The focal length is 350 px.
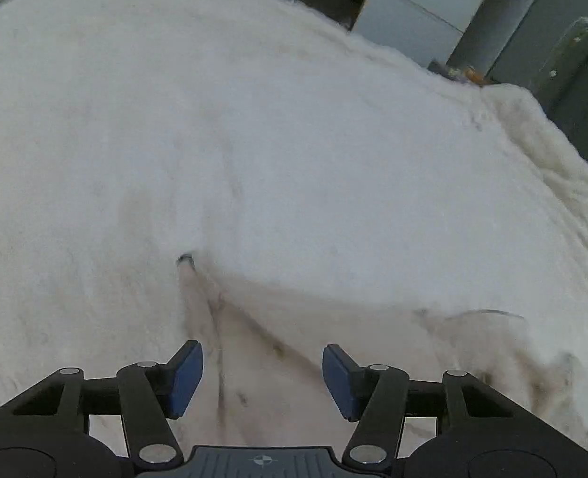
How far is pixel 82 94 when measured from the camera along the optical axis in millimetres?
366

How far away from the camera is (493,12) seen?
1572 mm

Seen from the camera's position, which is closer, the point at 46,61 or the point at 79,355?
the point at 79,355

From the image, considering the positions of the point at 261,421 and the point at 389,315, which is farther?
the point at 389,315

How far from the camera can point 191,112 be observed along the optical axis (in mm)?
423

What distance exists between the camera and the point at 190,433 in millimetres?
196

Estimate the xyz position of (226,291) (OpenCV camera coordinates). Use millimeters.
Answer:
(-55, 42, 280)

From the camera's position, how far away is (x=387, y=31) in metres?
1.745

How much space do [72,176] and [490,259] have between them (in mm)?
564

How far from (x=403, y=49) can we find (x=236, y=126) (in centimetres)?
183.8

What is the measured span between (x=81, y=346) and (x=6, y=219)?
14.1 centimetres

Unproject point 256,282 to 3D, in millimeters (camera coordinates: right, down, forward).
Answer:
(-32, 37, 298)

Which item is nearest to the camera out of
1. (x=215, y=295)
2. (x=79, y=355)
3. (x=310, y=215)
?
(x=79, y=355)

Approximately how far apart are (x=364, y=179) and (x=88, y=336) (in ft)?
1.273

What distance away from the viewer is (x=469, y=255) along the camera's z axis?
47.2 centimetres

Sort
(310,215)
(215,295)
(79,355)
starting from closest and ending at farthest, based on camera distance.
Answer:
1. (79,355)
2. (215,295)
3. (310,215)

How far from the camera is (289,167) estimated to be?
1.388 feet

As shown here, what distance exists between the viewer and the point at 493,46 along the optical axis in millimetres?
1715

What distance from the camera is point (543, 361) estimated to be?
39.2 centimetres

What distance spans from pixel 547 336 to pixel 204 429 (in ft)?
1.699

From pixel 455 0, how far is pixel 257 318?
2.156 meters

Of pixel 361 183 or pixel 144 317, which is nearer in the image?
pixel 144 317

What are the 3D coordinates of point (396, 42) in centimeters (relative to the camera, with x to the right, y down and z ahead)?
(61.0, -115.6, 178.5)
